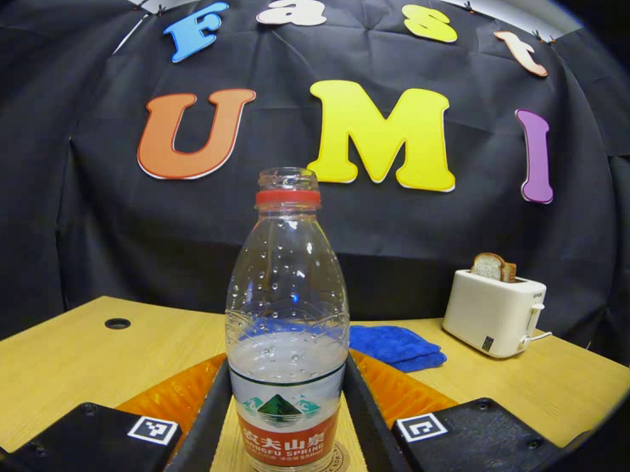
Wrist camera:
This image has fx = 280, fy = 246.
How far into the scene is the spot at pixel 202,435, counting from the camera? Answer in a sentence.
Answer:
The depth is 6.1 centimeters.
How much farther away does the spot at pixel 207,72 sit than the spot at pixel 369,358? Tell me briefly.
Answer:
Around 41.9 centimeters, I think.
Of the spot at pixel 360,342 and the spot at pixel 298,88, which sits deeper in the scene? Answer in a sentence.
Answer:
The spot at pixel 298,88 is the farther one.
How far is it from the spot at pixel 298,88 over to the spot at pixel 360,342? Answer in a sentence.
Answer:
I'd say 59.1 centimeters.
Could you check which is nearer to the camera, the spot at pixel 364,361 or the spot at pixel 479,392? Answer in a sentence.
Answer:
The spot at pixel 364,361 is closest.
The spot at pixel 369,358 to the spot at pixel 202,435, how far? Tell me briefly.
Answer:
Straight line: 8.9 centimeters.
